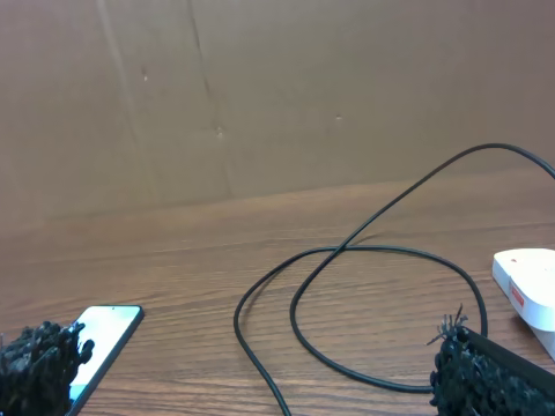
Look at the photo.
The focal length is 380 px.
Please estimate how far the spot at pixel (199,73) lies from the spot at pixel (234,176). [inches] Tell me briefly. Looks like 7.0 inches.
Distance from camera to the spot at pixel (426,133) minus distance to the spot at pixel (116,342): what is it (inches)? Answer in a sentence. The spot at pixel (426,133) sits 8.7 inches further back.
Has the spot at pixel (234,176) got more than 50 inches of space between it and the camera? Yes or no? No
